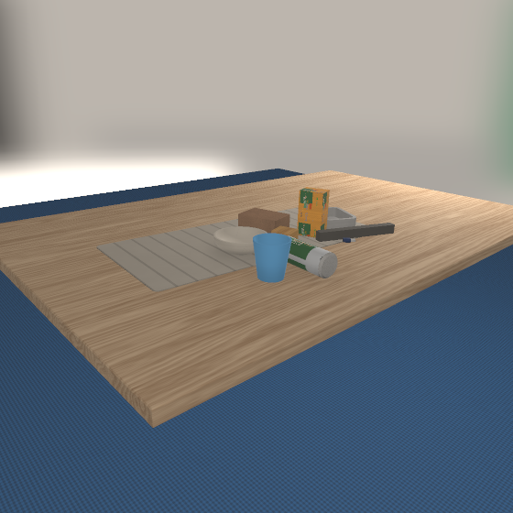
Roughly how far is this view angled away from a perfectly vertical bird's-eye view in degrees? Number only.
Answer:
69
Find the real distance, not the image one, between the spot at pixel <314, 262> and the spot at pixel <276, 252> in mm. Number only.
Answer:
87
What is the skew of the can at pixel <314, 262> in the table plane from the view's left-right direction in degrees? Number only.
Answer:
52
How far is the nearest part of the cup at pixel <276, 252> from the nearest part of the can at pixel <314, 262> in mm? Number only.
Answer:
31
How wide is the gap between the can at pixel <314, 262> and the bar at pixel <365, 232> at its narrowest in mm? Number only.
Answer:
121
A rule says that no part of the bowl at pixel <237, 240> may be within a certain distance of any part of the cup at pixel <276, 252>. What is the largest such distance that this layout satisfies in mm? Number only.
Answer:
60
